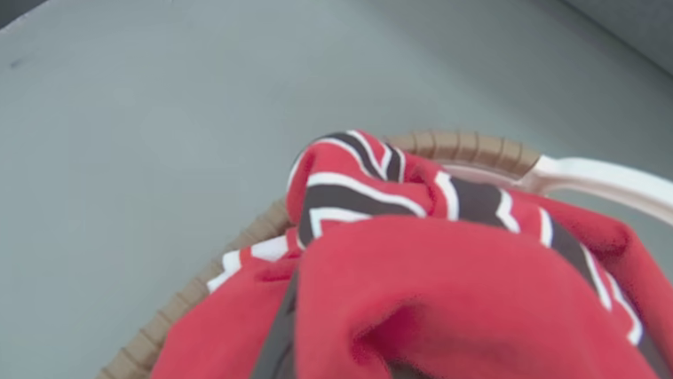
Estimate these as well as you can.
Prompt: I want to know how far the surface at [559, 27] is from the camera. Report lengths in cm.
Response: Depth: 36.9 centimetres.

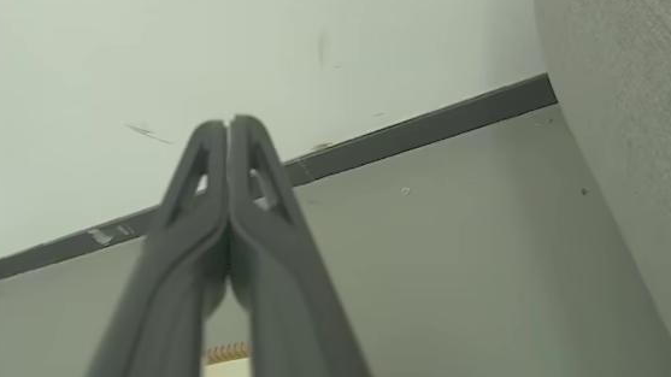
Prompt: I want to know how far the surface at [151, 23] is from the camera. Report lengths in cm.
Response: Depth: 59.4 centimetres.

